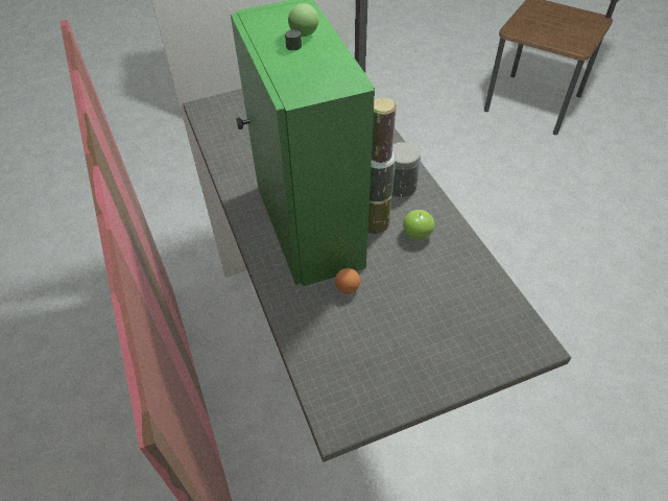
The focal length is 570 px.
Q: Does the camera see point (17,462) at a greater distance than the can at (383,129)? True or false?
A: True
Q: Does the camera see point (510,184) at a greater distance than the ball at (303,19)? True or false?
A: True
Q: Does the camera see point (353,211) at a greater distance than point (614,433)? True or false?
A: False
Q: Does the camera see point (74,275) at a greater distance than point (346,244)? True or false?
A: True
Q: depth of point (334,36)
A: 1.1 m
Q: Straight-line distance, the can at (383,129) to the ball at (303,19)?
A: 0.3 m
